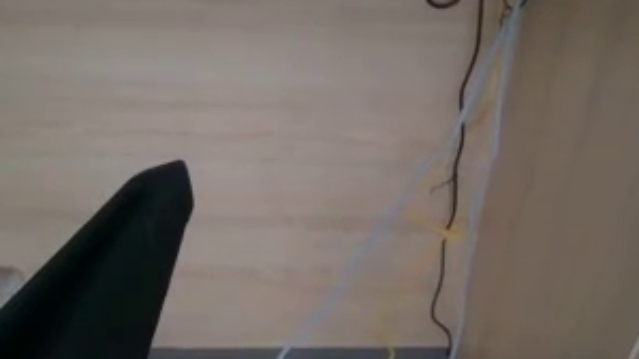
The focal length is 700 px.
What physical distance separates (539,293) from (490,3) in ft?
1.07

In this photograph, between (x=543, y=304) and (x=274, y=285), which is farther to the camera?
(x=274, y=285)

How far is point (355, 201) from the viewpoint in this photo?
100.2cm

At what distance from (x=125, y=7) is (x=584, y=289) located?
1.899 ft

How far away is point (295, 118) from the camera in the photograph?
2.998ft

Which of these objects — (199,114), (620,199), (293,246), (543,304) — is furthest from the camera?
(293,246)

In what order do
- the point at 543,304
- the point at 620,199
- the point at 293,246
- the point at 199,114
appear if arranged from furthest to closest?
the point at 293,246 → the point at 199,114 → the point at 543,304 → the point at 620,199

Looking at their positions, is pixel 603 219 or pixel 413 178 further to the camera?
pixel 413 178

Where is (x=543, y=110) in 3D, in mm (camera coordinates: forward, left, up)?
(693, -226, 70)

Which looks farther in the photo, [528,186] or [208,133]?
[208,133]

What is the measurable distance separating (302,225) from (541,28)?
1.550 feet

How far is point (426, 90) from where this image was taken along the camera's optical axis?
872 mm

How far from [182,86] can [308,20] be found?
181 millimetres

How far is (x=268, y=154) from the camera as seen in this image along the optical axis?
954mm

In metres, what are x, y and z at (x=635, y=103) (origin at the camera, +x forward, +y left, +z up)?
(0.480, -0.224, 0.054)

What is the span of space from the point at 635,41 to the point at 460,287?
26.14 inches

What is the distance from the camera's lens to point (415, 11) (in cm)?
80.7

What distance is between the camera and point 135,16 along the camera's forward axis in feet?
2.74

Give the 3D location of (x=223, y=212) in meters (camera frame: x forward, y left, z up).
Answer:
(1.030, 0.132, -0.048)

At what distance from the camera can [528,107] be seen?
2.443 ft

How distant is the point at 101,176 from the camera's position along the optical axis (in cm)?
99.9

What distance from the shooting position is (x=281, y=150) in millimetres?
950

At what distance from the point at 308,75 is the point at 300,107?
0.05 metres
